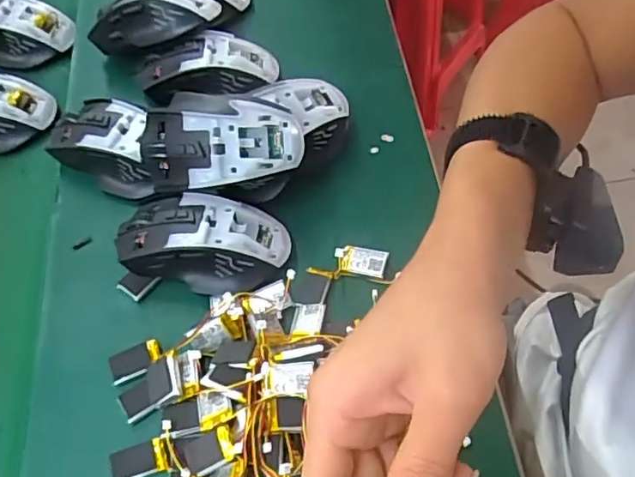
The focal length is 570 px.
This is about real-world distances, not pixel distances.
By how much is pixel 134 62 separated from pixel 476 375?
1.421ft

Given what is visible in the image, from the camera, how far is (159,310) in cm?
40.9

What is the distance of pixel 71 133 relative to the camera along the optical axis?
47.0 centimetres

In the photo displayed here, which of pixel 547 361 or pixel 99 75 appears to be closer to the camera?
pixel 547 361

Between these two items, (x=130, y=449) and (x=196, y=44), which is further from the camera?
(x=196, y=44)

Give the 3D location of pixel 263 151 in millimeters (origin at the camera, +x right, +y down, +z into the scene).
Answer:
(-37, -61, 412)

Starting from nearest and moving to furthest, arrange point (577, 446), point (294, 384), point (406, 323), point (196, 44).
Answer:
point (406, 323) < point (294, 384) < point (577, 446) < point (196, 44)

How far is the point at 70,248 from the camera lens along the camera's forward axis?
17.38 inches

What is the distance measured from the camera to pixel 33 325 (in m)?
0.415

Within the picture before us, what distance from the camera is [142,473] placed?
13.65 inches

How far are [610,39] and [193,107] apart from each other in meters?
0.270

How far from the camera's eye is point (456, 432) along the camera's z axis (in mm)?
199

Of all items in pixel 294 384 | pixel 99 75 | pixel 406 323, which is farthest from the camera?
pixel 99 75

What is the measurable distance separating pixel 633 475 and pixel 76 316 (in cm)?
39.1

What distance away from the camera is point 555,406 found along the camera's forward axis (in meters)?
0.427

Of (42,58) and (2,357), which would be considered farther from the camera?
(42,58)

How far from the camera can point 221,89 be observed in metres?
0.496

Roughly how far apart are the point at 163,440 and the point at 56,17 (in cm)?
42.8

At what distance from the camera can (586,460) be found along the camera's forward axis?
0.376 metres

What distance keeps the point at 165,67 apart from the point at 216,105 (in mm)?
128

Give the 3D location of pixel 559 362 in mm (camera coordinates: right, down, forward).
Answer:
(204, 105, 464)

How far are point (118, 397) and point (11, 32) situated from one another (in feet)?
1.220

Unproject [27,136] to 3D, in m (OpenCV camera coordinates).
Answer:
(-0.244, -0.085, 0.513)
